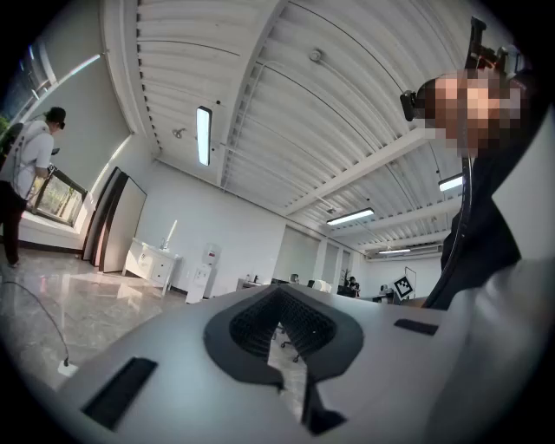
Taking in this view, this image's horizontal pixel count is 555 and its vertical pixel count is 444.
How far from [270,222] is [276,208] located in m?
0.440

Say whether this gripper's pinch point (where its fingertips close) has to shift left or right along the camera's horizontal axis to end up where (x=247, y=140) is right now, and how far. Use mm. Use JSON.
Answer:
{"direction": "left", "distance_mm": 515}

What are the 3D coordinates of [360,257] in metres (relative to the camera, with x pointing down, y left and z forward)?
(1.536, -3.548, 5.040)

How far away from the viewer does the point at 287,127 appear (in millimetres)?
1583

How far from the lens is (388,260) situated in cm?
427.8

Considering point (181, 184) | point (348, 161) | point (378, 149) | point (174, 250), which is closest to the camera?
point (378, 149)

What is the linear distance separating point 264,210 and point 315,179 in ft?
5.966

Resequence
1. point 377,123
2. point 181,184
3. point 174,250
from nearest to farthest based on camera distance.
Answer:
1. point 377,123
2. point 174,250
3. point 181,184

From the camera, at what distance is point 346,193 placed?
252.2cm

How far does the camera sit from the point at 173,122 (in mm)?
1708

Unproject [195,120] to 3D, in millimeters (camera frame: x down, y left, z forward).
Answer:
(-1708, 1399, 1670)

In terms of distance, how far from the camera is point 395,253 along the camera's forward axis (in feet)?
13.459

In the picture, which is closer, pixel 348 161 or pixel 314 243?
pixel 348 161

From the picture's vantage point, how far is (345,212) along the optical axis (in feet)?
10.377

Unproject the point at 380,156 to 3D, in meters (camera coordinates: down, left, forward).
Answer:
(-0.883, -1.376, 1.399)

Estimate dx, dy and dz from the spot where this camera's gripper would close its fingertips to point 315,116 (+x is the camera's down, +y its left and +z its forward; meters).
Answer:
(-1.370, -0.453, 1.238)

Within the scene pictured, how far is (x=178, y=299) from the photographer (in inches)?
79.04

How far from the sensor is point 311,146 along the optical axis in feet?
5.823

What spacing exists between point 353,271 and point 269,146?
531.4 cm

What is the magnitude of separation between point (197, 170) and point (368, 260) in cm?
711.2

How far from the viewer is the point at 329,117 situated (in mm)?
1307

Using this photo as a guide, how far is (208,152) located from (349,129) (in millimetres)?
2125

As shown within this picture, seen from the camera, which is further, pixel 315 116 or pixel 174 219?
pixel 174 219

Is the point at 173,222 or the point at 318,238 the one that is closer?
the point at 173,222

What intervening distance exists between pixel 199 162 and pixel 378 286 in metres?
7.316

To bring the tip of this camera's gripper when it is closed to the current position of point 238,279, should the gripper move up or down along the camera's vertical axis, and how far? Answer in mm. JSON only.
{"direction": "down", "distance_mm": 1384}

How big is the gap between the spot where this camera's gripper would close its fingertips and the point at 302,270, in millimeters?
4273
